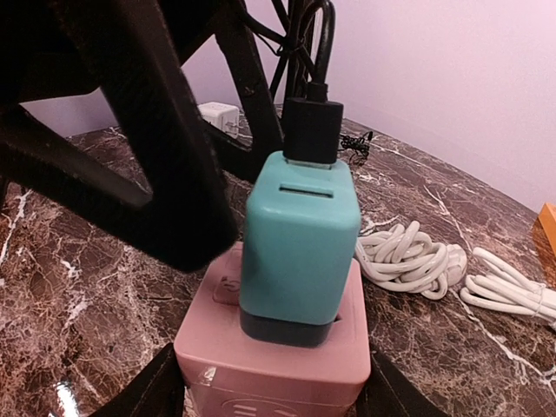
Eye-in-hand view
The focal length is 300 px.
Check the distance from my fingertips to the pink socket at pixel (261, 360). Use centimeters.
2.3

